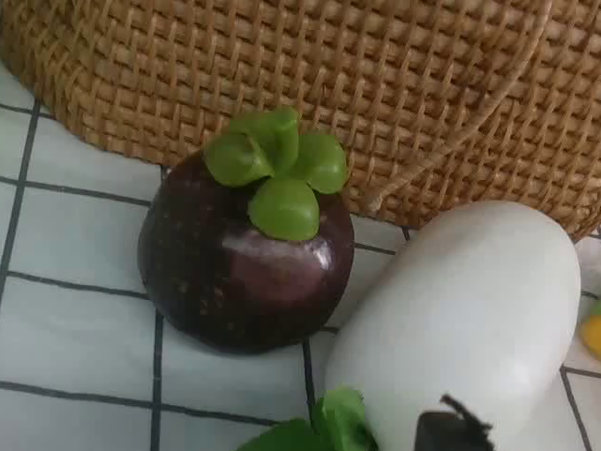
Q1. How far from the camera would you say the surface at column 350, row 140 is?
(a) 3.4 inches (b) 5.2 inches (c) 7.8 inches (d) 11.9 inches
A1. d

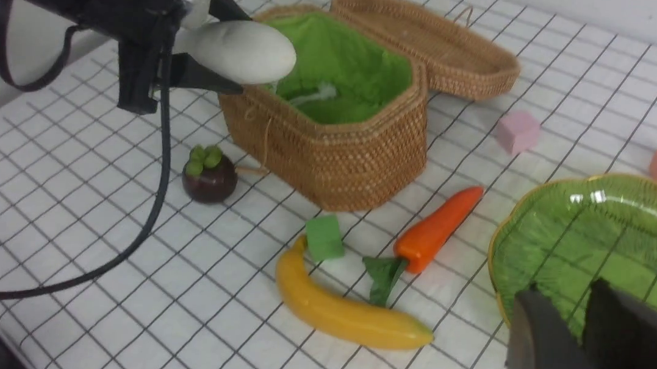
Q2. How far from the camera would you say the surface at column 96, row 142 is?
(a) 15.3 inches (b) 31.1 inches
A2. b

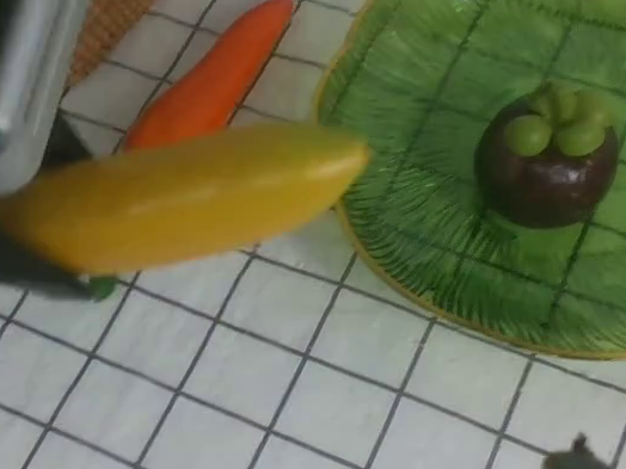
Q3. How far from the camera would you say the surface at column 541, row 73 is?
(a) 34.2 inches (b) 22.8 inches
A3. b

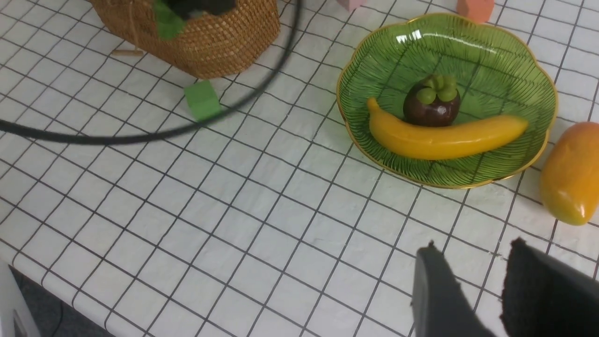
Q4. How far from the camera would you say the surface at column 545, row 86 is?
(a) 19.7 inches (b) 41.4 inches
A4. a

